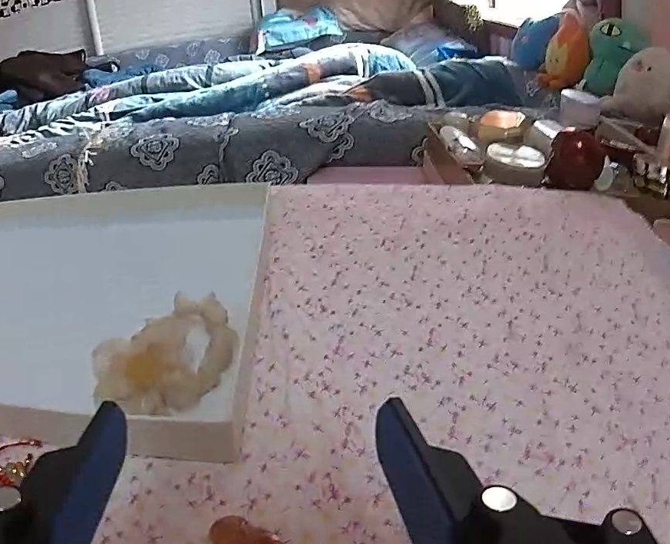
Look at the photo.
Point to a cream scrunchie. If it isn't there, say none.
(163, 361)
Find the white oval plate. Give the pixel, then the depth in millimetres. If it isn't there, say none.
none
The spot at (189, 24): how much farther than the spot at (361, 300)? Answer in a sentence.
The spot at (189, 24) is more remote from the camera than the spot at (361, 300) by 1970 mm.
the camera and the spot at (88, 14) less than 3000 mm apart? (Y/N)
Y
